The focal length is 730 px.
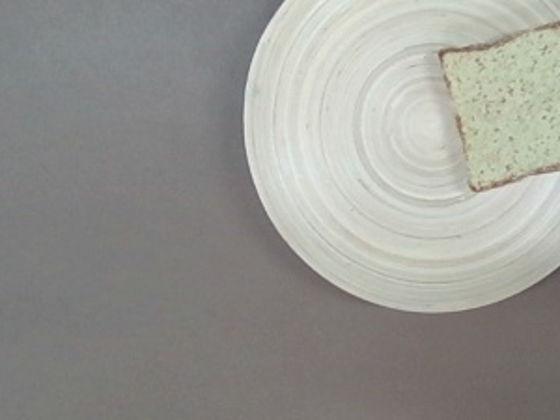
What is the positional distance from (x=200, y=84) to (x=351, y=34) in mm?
135

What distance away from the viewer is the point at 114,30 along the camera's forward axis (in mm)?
626

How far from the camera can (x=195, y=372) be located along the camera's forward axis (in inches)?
25.92

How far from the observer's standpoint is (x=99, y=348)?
67.1cm

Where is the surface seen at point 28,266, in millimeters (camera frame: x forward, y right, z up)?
(672, -217, -50)

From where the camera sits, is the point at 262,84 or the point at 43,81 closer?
the point at 262,84

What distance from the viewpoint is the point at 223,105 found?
0.622 m

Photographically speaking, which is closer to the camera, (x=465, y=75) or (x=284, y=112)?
(x=465, y=75)

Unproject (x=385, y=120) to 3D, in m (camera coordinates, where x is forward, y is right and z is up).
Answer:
(0.594, 0.088, 0.074)

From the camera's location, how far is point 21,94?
2.128 feet

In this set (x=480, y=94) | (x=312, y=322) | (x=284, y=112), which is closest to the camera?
(x=480, y=94)

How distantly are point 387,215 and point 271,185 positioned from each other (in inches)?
3.89

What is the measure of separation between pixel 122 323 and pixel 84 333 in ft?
0.117

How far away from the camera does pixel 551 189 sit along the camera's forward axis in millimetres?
558

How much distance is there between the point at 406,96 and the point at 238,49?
0.474 feet

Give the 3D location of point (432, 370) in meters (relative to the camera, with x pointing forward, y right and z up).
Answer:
(0.618, 0.133, -0.140)

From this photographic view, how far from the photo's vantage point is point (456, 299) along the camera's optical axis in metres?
0.588

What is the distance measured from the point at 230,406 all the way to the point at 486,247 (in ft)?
0.880

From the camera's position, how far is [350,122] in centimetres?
59.6

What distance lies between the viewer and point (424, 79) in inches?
22.91

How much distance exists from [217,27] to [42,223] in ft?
0.753

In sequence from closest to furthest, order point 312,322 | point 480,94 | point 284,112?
point 480,94 < point 284,112 < point 312,322
